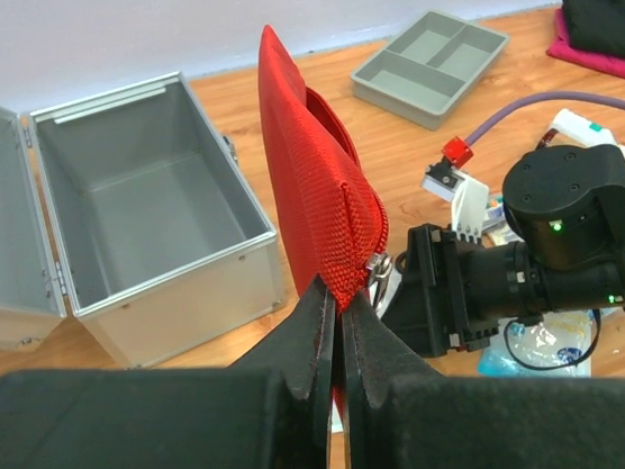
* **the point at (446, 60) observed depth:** 735 millimeters.
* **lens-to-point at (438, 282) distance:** 361 millimeters.
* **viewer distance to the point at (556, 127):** 580 millimeters.
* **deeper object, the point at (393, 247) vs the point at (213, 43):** The point at (213, 43).
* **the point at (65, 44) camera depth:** 654 millimeters.
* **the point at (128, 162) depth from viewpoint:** 577 millimeters.
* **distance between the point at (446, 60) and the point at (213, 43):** 355 millimeters.
